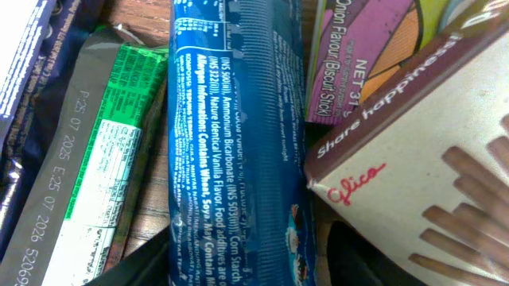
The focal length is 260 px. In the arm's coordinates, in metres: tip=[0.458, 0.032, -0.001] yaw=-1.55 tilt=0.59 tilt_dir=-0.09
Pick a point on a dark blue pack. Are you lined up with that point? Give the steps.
Dark blue pack: at (75, 13)
Spot straight below the gripper: (254, 234)
Error right in the image: about -0.064 m
Error up in the image: about 0.077 m
Image right, in the arm's axes = (cos(yaw), sin(yaw)) = (cos(-1.55), sin(-1.55)) = (0.021, -1.000)
Image up, in the arm's axes = (-sin(yaw), cos(yaw)) = (1.000, 0.021)
Move = error right * image right + error up * image up = -0.064 * (0.021, -1.000) + 0.077 * (1.000, 0.021) = (0.076, 0.066) m
New position = tip + move = (0.458, 0.032) + (0.076, 0.066) = (0.534, 0.098) m
Distance to move = sqrt(0.076^2 + 0.066^2) = 0.101 m
Lined up (within 0.02 m)? 0.101 >= 0.02, so no
